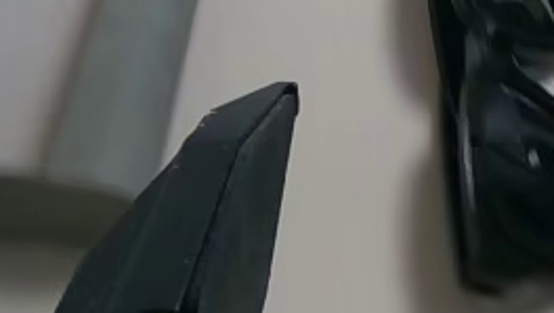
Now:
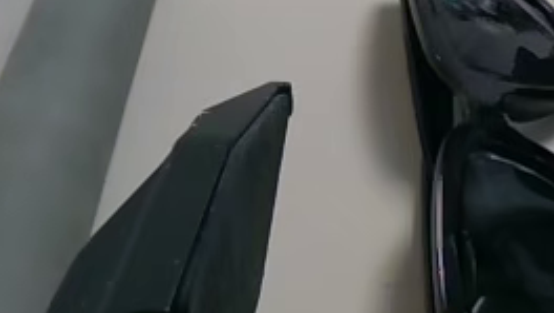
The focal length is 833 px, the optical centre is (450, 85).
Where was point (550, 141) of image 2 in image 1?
[545, 82]
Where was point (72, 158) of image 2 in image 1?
[166, 57]
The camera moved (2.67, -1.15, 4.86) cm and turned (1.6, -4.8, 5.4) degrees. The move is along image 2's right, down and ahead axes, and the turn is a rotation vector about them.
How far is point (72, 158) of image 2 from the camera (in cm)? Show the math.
In image 1: (166, 57)
Lens distortion: small
Corrected for the turn = (166, 57) rotated by (-1.6, 4.8, -5.4) degrees = (242, 104)
Parallax in x = 242 - 72 = 170 px
Pixels from centre = 242 - 450 = -208 px
Depth = (focal length * move right - pixels from centre * move ahead) / parallax = (833 * 2.67 - (-208) * 4.86) / 170 = (2224.11 - (-1010.88)) / 170 = 3234.99 / 170 = 19.0 cm
